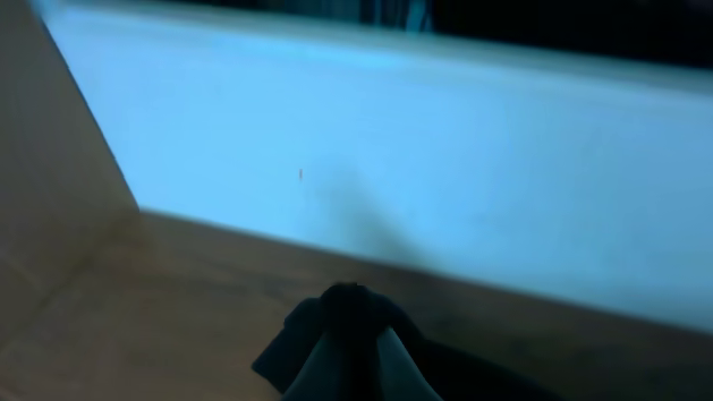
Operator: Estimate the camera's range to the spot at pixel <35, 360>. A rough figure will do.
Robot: 51 cm
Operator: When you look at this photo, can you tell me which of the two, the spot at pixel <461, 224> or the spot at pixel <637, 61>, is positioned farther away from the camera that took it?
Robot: the spot at pixel <461, 224>
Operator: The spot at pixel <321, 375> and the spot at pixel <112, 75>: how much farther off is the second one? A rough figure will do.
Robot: 47 cm
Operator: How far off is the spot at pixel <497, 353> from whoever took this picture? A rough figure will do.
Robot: 55 cm
